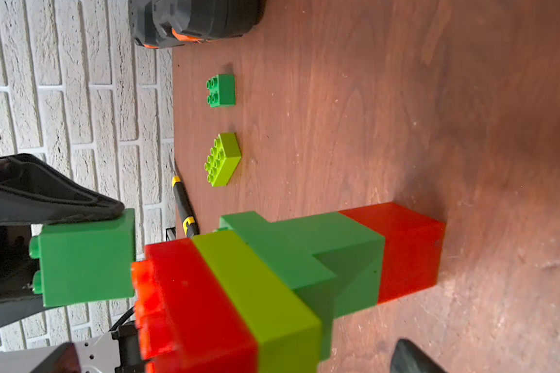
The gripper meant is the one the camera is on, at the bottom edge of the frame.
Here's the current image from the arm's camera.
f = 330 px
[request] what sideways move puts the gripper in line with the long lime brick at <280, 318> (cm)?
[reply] Right by 1.2 centimeters.
